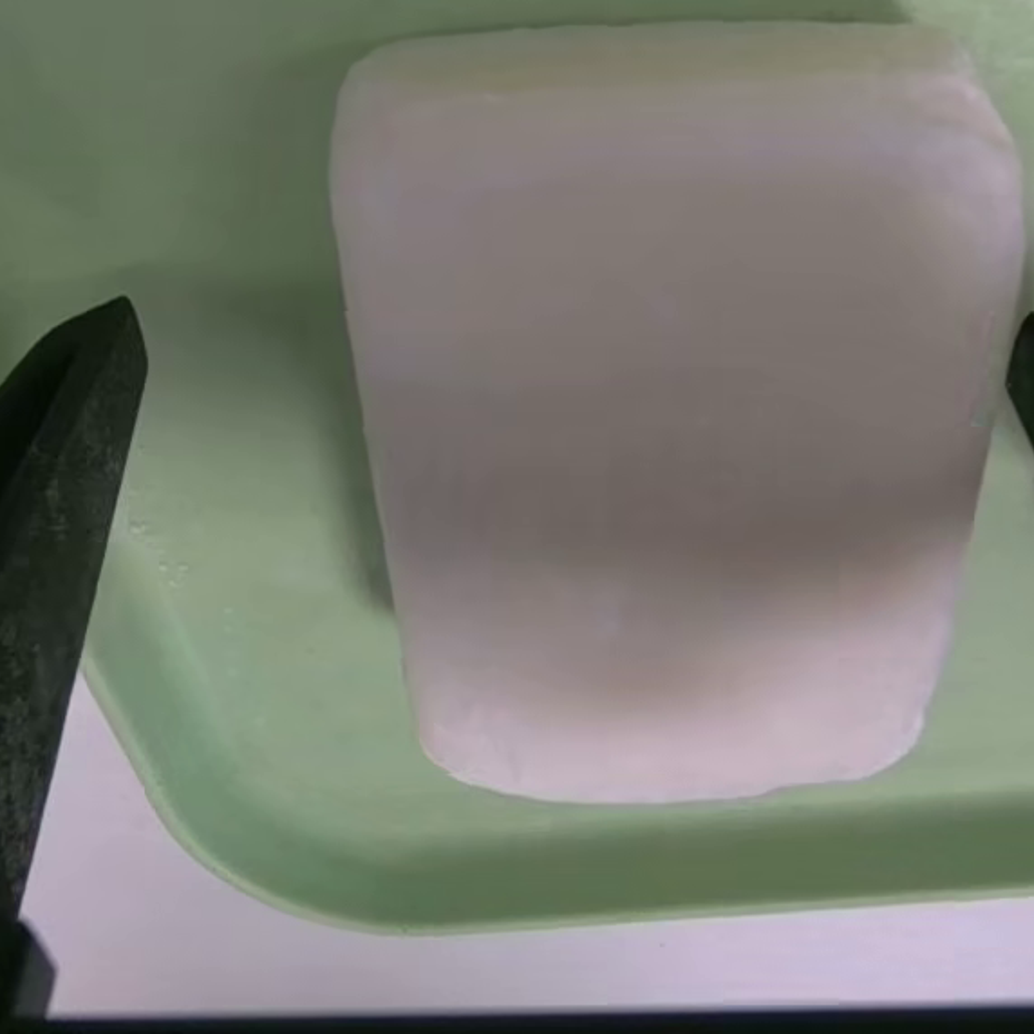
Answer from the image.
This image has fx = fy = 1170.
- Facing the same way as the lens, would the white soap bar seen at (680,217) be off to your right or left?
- right
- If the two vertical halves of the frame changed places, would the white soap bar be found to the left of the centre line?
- yes
